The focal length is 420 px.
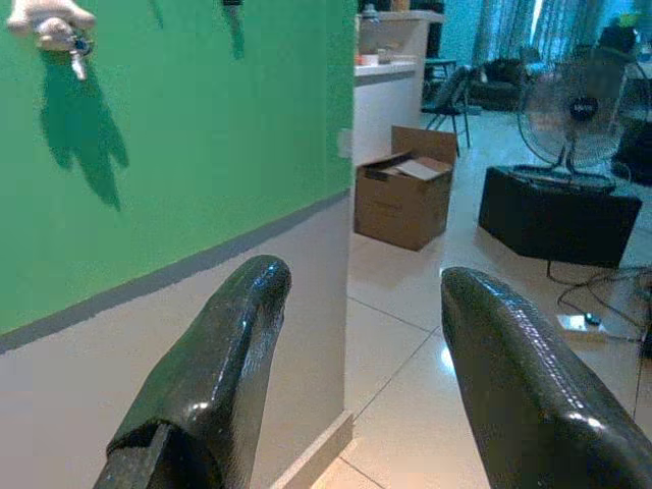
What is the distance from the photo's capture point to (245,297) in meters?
0.077

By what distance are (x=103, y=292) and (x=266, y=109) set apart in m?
0.248

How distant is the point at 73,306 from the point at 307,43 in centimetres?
36.5

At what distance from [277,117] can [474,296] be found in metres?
0.424

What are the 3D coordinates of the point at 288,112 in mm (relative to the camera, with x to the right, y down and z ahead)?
(-49, -157, 480)

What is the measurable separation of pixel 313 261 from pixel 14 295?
386 mm

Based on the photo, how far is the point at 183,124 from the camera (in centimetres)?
37.5

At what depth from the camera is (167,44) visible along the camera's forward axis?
1.117ft

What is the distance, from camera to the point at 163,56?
1.119ft

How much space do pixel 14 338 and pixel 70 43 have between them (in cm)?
22.7

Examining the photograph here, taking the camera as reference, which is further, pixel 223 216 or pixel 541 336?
pixel 223 216

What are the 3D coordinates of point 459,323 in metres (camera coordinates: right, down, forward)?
(0.028, 0.016, 0.088)

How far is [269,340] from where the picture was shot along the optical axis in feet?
0.291

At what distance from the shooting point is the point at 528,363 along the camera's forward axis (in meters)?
0.064

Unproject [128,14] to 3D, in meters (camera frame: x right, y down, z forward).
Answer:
(-0.153, -0.176, 0.309)

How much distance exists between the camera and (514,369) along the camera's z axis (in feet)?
0.212

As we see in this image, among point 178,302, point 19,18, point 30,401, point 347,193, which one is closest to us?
point 19,18

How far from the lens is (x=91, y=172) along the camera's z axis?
0.323 metres

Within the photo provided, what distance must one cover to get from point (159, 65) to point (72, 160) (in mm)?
105

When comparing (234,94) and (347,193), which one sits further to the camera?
(347,193)

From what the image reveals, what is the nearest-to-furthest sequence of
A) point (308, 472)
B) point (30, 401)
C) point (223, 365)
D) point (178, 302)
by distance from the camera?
point (223, 365) → point (30, 401) → point (178, 302) → point (308, 472)

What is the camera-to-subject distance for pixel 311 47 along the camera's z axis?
1.567 feet

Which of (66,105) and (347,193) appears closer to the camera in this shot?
(66,105)
